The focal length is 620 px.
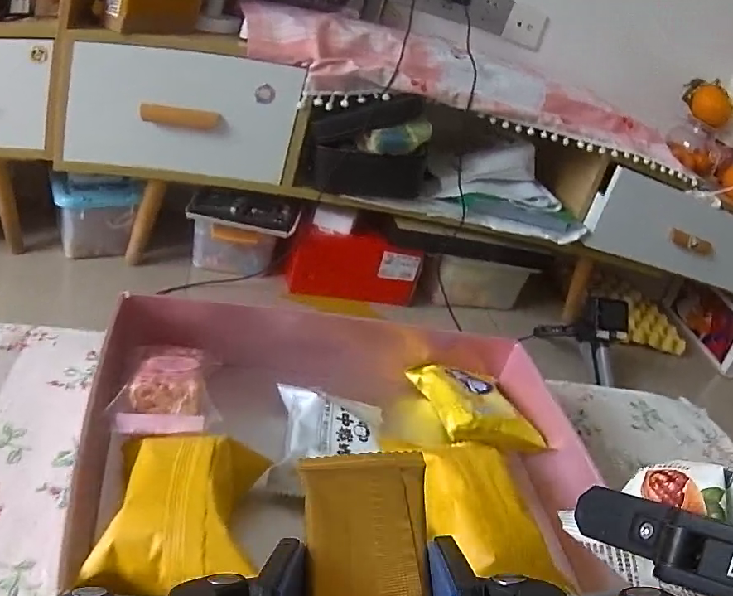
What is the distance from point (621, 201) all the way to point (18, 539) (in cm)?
107.5

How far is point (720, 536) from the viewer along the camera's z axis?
11.5 cm

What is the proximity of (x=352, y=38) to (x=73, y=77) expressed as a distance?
1.417ft

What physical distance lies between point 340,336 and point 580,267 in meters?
0.95

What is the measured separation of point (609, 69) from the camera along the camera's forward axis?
48.44 inches

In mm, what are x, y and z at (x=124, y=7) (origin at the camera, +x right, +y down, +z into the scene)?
(-345, -437, 785)

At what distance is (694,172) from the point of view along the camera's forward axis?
3.626 ft

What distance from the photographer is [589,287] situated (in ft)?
4.05

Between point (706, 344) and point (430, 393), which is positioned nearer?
point (430, 393)

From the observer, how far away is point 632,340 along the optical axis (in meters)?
1.31

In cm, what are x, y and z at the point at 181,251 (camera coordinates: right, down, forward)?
(-33.8, -9.2, 110.6)

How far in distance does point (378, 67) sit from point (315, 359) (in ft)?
2.23

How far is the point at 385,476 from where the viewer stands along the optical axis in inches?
5.57

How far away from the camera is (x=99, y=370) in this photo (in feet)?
0.88

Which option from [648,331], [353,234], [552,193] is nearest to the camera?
[353,234]

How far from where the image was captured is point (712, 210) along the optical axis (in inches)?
43.02

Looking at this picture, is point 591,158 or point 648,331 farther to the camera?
point 648,331

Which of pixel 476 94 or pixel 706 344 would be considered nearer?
pixel 476 94

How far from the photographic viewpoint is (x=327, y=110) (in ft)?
3.06

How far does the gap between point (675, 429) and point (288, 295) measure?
2.452 feet

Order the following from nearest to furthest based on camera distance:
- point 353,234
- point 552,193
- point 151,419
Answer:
1. point 151,419
2. point 353,234
3. point 552,193

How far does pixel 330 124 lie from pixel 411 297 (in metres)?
0.36

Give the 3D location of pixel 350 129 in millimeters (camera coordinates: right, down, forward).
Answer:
(-24, -264, 944)
